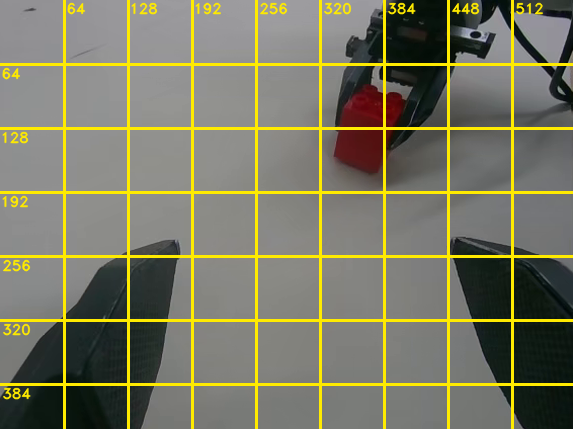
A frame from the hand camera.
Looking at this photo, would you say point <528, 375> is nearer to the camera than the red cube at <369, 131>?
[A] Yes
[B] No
A
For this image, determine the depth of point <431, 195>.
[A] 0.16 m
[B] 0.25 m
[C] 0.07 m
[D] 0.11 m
B
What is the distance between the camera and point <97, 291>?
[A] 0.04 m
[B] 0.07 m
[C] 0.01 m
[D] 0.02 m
B
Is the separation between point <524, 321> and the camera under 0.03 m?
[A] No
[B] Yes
A
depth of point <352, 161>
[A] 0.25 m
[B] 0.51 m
A
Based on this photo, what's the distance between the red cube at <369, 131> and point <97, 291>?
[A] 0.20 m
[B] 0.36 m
A
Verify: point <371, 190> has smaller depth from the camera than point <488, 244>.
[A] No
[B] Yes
A
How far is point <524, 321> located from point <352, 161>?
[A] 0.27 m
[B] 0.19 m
B
